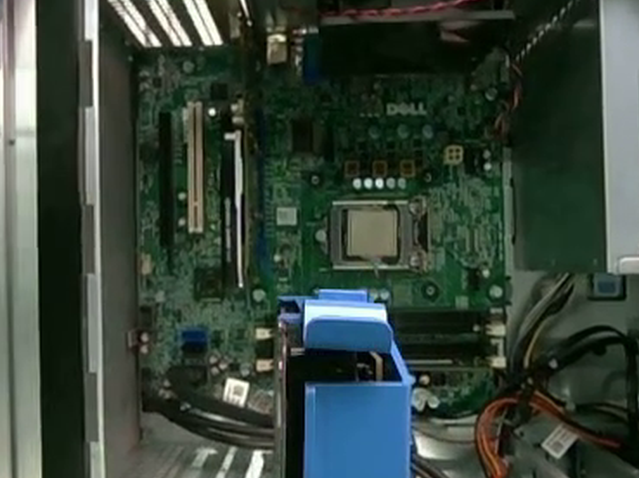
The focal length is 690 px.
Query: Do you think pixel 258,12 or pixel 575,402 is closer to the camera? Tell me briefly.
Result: Between pixel 258,12 and pixel 575,402, the one more in the foreground is pixel 258,12.
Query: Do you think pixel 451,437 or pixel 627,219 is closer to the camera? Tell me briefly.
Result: Between pixel 451,437 and pixel 627,219, the one more in the foreground is pixel 627,219.
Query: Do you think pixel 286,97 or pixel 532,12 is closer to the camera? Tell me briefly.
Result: Between pixel 286,97 and pixel 532,12, the one more in the foreground is pixel 532,12.
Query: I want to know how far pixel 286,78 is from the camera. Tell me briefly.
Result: The estimated depth of pixel 286,78 from the camera is 46.1 cm.
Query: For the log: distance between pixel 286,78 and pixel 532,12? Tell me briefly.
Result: Pixel 532,12 lies at a distance from pixel 286,78 of about 16.3 cm.
